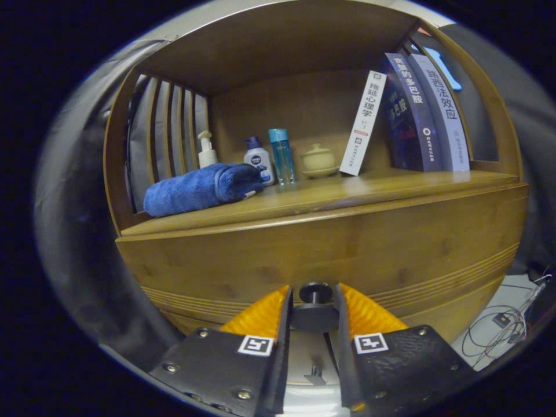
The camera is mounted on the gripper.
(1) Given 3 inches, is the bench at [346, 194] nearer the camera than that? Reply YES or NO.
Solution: NO
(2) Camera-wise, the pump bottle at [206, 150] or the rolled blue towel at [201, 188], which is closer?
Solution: the rolled blue towel
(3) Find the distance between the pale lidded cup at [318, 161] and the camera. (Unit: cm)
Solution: approx. 36.3 centimetres
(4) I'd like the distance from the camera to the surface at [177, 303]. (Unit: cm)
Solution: approx. 18.9 centimetres
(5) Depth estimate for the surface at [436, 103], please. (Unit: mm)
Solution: approx. 157 millimetres
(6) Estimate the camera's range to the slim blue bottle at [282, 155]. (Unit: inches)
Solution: approx. 15.5 inches
